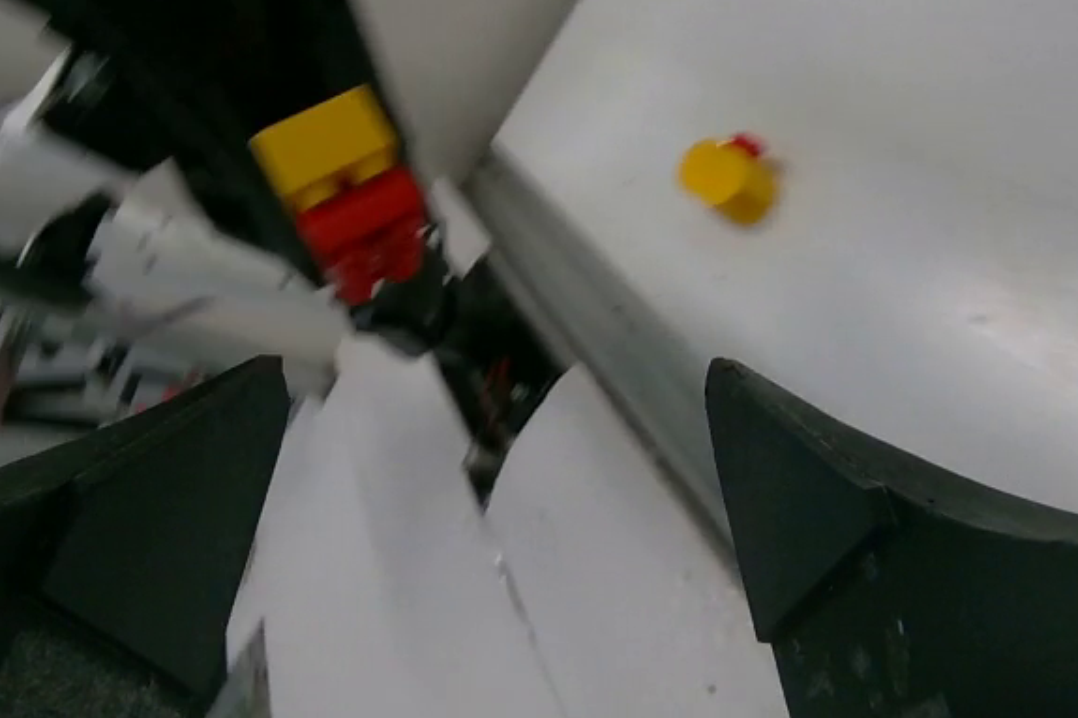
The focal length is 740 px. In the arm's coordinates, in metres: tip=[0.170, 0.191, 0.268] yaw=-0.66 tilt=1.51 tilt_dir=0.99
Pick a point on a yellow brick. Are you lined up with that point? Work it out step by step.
Yellow brick: pixel (342, 141)
Spot straight below the gripper: (1054, 564)
Offset right in the image ≈ -0.036 m
Offset up in the image ≈ 0.077 m
Image right, in the arm's axes = (cos(yaw), sin(yaw)) = (cos(-0.66), sin(-0.66)) = (0.790, -0.613)
Image up, in the arm's axes = (-sin(yaw), cos(yaw)) = (0.613, 0.790)
Move = offset right × image right + offset up × image up = -0.036 × (0.790, -0.613) + 0.077 × (0.613, 0.790) = (0.019, 0.083) m
Goal = tip + move = (0.170, 0.191) + (0.019, 0.083) = (0.189, 0.274) m
Length of the move = √(0.019² + 0.083²) = 0.085 m
Lined up (within 0.02 m)? 0.085 ≥ 0.02, so no
